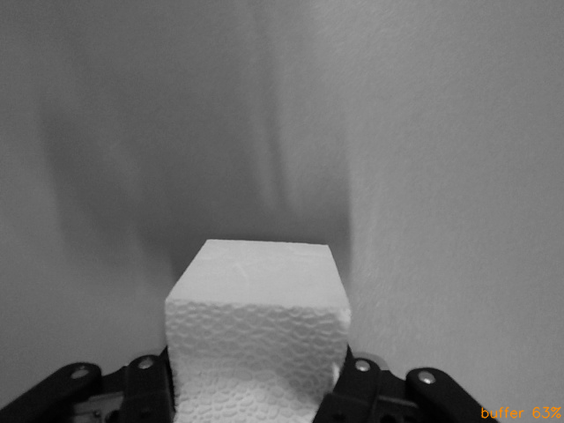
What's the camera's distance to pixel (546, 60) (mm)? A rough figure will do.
Approximately 154 mm.
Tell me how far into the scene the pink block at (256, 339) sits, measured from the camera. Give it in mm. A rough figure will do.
Around 107 mm.
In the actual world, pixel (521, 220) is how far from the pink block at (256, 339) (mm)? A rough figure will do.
Around 143 mm, point to point.
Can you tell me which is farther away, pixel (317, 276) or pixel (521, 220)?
Pixel (521, 220), I'd say.
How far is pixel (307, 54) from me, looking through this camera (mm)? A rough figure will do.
That's 156 mm.
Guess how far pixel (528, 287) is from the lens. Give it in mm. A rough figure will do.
Estimated at 172 mm.
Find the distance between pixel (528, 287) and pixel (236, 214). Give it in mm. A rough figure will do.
Around 153 mm.
